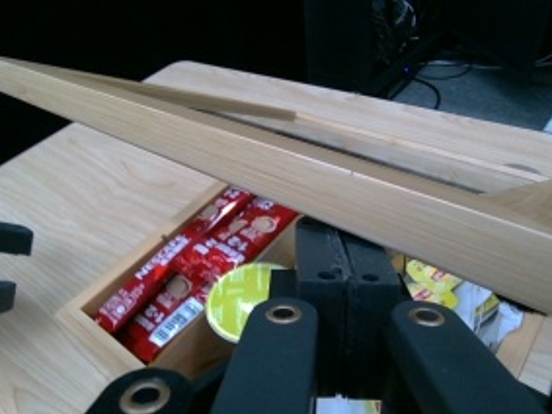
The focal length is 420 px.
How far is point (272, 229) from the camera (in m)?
0.266
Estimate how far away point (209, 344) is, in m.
0.244
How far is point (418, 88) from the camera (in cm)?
180.6
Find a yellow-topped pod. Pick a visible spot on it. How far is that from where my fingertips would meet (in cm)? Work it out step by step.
Where the fingertips would meet: pixel (328, 266), depth ≈ 11.2 cm
Yellow-topped pod: pixel (238, 293), depth ≈ 22.7 cm
Forward = object depth - fingertip depth = 22.7 - 11.2 = 11.5 cm
Right of the fingertips ≈ -3.9 cm
Down from the fingertips ≈ 2.3 cm
Distance = √(forward² + right² + down²) = √(11.5² + (-3.9)² + 2.3²) = 12.4 cm
